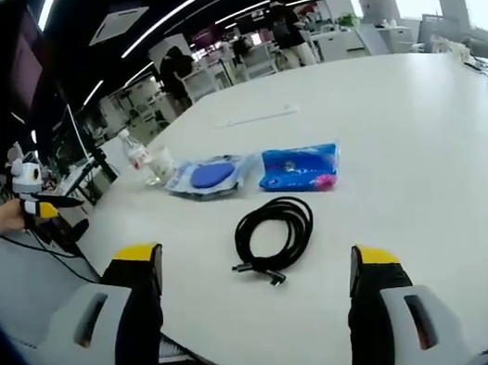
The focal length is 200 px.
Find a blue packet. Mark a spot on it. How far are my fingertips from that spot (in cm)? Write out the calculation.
Where the fingertips would meet: pixel (270, 241), depth: about 12.8 cm
Blue packet: pixel (301, 168), depth: about 32.6 cm
Forward = object depth - fingertip depth = 32.6 - 12.8 = 19.8 cm
Right of the fingertips: about 6.9 cm
Down from the fingertips: about -4.5 cm
Straight-line distance = sqrt(forward^2 + right^2 + down^2) = sqrt(19.8^2 + 6.9^2 + (-4.5)^2) = 21.4 cm
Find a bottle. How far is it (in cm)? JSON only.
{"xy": [137, 156], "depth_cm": 46.2}
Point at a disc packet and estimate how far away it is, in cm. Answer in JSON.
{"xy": [203, 177], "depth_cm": 41.5}
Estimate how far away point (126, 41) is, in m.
3.45
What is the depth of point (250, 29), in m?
2.88
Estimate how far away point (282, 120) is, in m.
0.52
